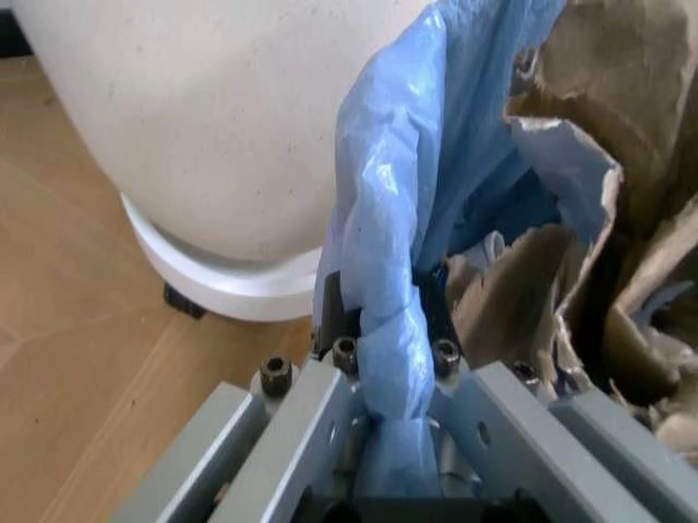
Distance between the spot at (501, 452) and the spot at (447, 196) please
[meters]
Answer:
~0.124 m
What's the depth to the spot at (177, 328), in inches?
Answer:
18.1 in, roughly.
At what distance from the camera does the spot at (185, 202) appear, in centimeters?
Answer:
The depth is 28.0 cm.
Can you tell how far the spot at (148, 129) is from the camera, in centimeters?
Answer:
It's about 23.4 cm away.
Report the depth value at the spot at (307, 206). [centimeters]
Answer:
Close to 28.8 cm.
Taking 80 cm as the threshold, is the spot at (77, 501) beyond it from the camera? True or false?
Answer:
false
